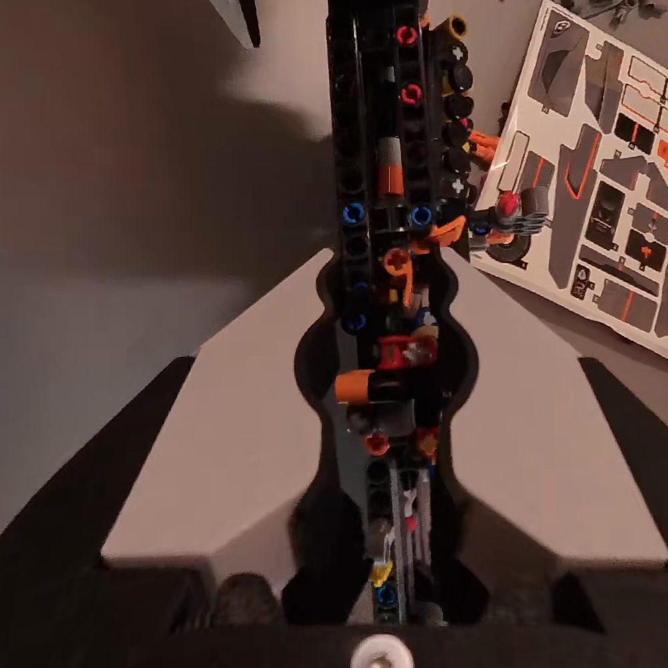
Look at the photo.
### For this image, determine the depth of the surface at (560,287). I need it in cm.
23.5

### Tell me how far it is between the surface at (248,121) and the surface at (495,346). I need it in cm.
16.6

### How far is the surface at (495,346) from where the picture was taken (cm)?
9.4

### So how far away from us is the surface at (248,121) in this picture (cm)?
21.9

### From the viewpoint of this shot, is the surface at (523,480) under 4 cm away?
No.

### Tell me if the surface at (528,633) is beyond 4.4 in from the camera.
No.

